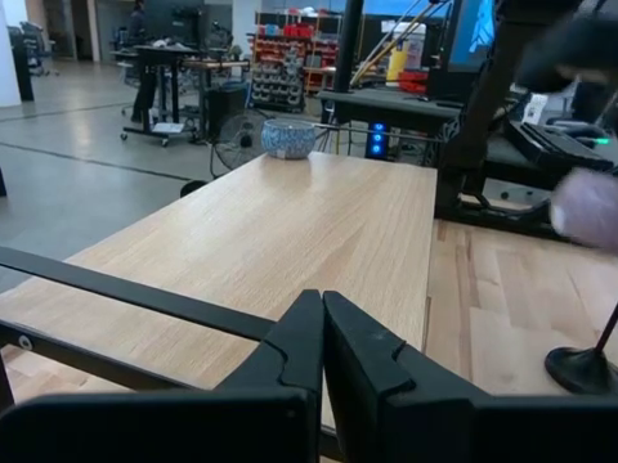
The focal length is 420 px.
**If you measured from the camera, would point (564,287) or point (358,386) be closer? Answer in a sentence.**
That's point (358,386).

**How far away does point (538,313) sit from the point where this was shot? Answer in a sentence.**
The depth is 503 mm.

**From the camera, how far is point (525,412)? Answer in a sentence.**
Point (525,412) sits about 37 mm away.

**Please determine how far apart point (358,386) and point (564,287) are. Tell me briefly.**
Roughly 589 mm in a straight line.

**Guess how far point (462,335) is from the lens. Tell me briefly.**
About 452 mm from the camera.

